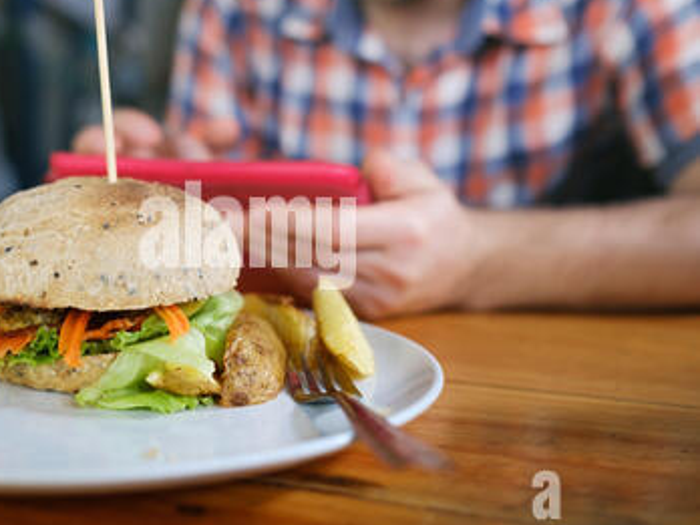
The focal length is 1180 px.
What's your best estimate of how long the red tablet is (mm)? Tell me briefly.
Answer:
Roughly 168 mm at its longest.
